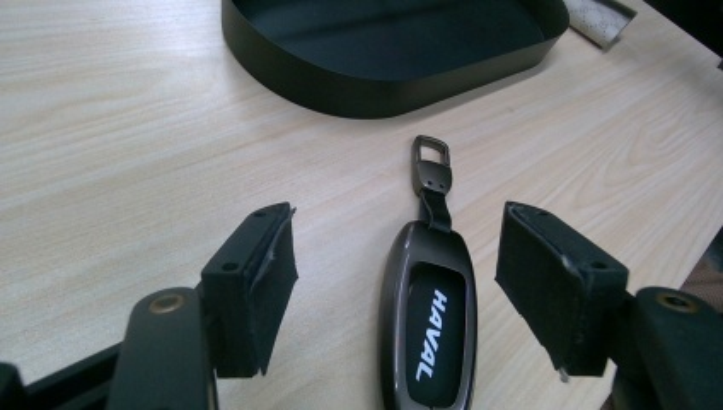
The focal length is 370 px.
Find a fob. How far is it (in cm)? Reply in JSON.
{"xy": [428, 310], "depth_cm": 14.8}
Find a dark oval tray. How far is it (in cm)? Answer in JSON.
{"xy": [365, 58], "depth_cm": 24.7}
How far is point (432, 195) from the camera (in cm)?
18.8
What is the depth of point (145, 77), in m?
0.187
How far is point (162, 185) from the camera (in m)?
0.161
